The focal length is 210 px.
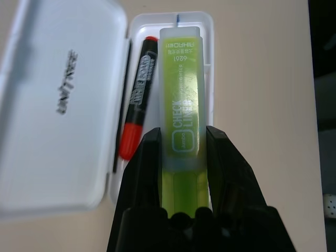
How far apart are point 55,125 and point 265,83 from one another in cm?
18.9

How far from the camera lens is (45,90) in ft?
0.49

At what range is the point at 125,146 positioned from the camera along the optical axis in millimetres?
184

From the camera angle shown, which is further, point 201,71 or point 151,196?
point 201,71

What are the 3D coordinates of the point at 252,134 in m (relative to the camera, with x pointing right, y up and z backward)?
(0.078, -0.008, -0.190)

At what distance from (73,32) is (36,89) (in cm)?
5.9

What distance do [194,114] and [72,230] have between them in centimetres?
15.6

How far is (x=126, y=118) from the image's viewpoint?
0.630 ft

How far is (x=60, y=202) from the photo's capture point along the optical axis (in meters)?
0.15

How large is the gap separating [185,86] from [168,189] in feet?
0.18

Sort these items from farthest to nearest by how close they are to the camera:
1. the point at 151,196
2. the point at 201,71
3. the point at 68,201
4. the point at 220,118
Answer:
the point at 220,118 → the point at 68,201 → the point at 201,71 → the point at 151,196

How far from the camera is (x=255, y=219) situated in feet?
0.20

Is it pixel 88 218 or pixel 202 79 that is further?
pixel 88 218

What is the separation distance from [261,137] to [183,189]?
0.11 m

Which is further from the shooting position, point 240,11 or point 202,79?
point 240,11

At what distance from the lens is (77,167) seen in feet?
0.54

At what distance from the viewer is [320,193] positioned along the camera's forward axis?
0.563 ft

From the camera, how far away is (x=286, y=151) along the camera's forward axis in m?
0.18

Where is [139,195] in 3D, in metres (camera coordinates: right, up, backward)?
(-0.010, -0.024, -0.073)

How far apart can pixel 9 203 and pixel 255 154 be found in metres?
0.19

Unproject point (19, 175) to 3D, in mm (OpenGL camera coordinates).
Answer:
(-94, -31, -130)

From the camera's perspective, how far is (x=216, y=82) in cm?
20.6

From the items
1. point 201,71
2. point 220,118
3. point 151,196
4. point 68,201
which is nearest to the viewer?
point 151,196
